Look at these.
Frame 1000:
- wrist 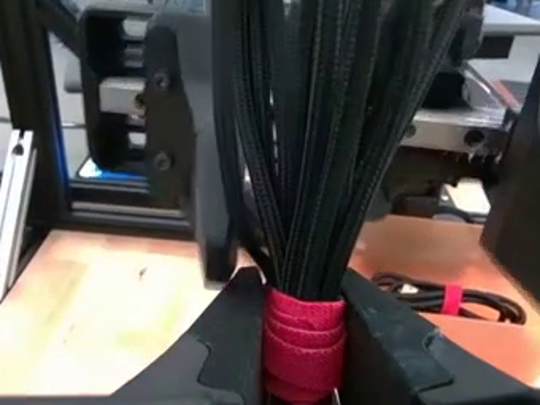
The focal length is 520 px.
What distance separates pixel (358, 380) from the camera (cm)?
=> 8.4 cm.
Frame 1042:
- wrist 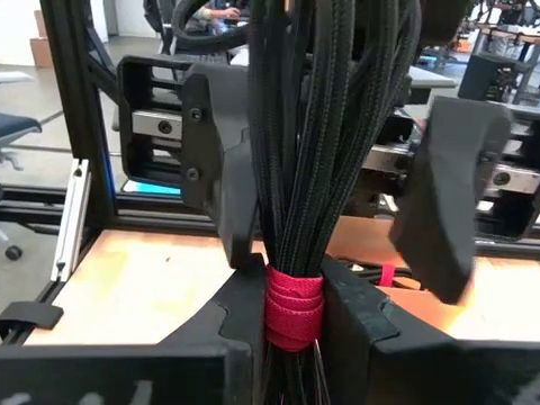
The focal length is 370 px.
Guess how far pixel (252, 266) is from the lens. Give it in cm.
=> 9.3 cm.
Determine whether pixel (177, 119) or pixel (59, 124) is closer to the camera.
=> Pixel (177, 119).
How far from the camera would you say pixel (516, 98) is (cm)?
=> 431.8 cm.
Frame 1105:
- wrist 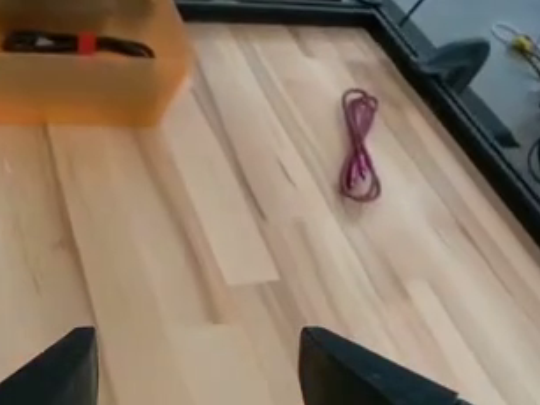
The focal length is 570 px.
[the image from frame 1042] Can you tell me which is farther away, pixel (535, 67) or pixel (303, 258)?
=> Pixel (535, 67).
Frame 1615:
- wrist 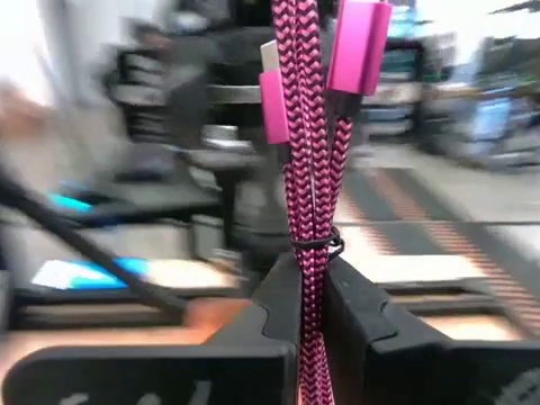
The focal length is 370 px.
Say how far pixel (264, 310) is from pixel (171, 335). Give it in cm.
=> 49.6 cm.
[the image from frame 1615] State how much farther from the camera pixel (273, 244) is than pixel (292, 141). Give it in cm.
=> 40.7 cm.
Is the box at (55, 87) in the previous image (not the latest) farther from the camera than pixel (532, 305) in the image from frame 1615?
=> No.
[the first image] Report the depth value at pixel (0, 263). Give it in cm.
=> 43.1 cm.
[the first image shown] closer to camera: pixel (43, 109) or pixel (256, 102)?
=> Pixel (256, 102).
